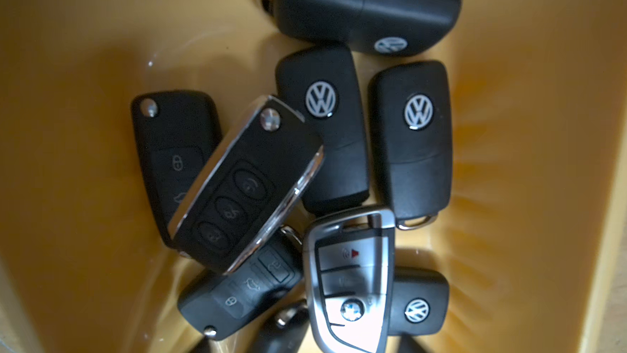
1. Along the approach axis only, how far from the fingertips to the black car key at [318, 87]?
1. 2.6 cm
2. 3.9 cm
2.
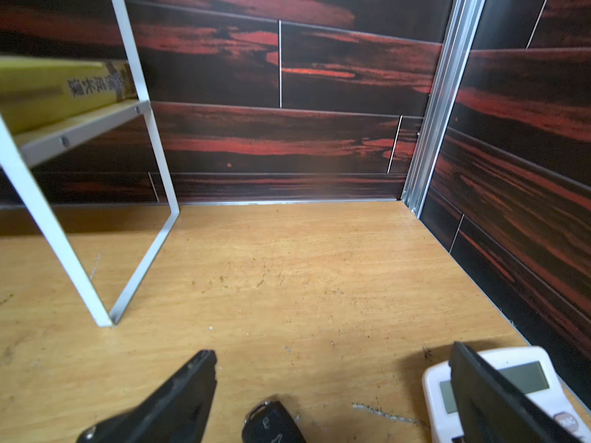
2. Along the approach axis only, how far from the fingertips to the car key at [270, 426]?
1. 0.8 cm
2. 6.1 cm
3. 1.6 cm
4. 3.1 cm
4.
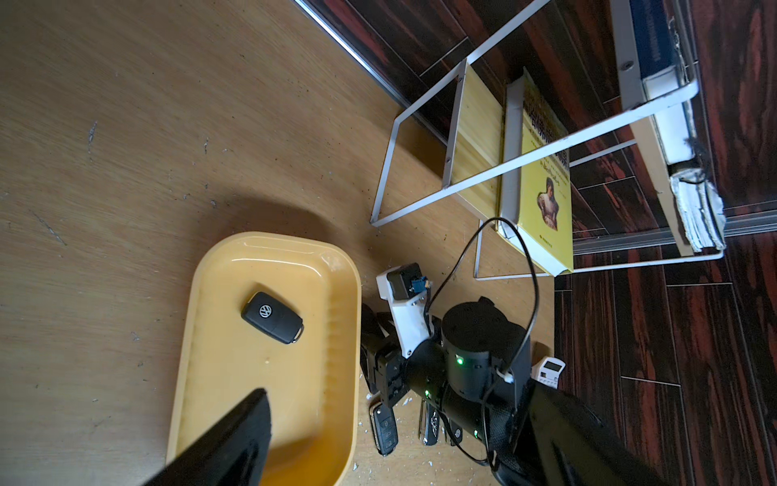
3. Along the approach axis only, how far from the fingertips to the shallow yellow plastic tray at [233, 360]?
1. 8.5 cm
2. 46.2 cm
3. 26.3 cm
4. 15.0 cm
4.
